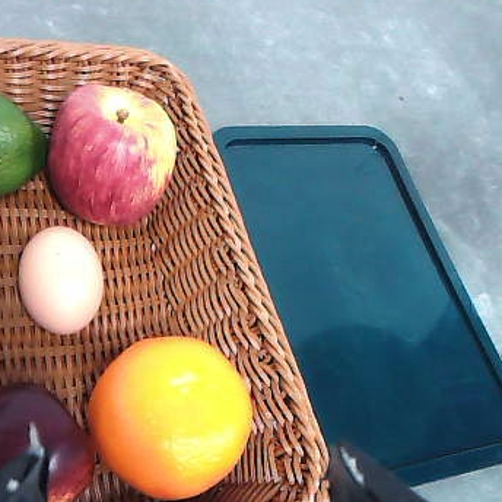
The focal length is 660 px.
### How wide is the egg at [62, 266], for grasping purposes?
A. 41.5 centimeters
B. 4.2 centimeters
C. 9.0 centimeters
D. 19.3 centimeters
B

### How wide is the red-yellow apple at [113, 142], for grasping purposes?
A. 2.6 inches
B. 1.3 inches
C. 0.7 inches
A

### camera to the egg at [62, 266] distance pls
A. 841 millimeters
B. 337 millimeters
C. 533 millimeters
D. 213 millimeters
B

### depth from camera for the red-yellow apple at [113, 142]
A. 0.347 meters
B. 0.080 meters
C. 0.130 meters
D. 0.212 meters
A

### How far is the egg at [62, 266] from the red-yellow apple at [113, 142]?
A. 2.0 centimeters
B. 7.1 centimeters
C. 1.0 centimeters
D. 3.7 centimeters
B

